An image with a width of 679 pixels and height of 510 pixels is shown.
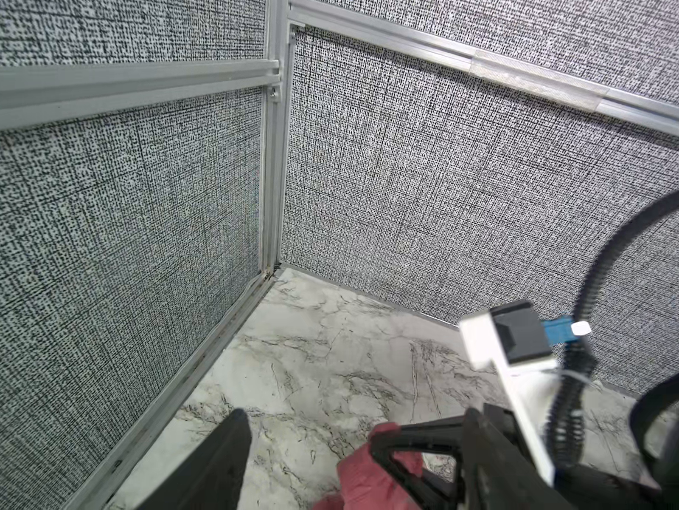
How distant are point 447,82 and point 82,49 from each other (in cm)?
46.2

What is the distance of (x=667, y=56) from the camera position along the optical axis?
0.372 m

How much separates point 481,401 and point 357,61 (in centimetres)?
61.7

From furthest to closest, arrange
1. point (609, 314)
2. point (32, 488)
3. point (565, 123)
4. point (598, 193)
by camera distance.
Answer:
1. point (609, 314)
2. point (598, 193)
3. point (565, 123)
4. point (32, 488)

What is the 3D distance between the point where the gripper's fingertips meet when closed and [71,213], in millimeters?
341

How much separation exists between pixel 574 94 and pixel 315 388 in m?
0.577

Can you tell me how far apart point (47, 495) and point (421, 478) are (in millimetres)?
448

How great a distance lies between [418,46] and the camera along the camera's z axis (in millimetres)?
440

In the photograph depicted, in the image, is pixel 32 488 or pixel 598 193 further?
pixel 598 193

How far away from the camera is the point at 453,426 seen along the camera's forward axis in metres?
0.188

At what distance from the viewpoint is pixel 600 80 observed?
40.8 cm

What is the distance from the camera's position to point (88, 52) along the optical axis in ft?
0.863

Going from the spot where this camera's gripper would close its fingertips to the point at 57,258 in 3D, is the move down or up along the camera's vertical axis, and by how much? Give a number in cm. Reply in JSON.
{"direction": "up", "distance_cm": 5.0}

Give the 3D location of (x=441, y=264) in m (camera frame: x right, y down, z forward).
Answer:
(0.230, 0.020, 0.630)

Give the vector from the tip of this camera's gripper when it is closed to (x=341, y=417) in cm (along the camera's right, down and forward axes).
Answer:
(0.2, 19.5, 36.5)

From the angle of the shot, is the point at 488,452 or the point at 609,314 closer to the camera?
the point at 488,452

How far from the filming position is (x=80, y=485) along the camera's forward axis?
38.6cm

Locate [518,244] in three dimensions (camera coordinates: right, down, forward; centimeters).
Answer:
(36.1, -2.0, 55.8)

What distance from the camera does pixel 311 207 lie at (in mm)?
661

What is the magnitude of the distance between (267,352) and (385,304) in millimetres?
290

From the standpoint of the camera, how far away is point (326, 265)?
2.374 feet

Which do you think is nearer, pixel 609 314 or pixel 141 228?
pixel 141 228

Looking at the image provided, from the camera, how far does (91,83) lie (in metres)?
0.259

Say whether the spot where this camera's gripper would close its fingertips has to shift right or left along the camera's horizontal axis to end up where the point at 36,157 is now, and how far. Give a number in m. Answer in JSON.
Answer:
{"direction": "left", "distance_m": 0.255}

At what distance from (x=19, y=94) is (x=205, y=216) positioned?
0.873ft

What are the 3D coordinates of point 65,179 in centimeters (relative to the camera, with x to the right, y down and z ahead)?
(-25.2, -6.5, 27.6)

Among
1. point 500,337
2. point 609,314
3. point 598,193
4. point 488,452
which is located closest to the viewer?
point 488,452
